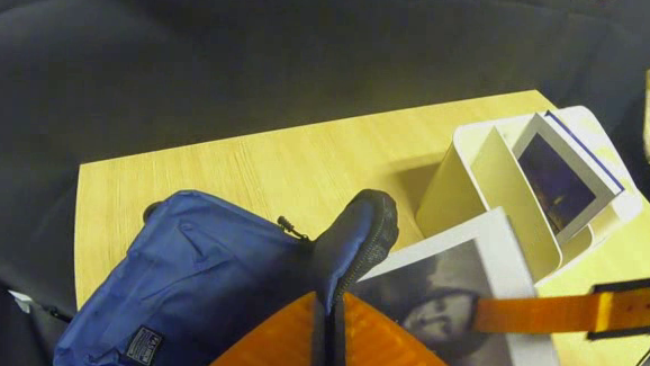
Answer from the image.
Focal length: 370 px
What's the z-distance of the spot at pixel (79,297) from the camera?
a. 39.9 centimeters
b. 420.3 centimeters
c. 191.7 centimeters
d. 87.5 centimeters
a. 39.9 centimeters
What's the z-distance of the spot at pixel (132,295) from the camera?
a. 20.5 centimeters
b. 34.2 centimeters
b. 34.2 centimeters
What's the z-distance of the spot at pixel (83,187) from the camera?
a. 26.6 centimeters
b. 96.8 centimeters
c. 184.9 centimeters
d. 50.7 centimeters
d. 50.7 centimeters
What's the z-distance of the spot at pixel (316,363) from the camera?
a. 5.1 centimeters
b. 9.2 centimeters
b. 9.2 centimeters
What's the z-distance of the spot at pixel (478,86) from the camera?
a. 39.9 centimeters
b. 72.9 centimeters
b. 72.9 centimeters
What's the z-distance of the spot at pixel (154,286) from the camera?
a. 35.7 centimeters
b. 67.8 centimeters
a. 35.7 centimeters
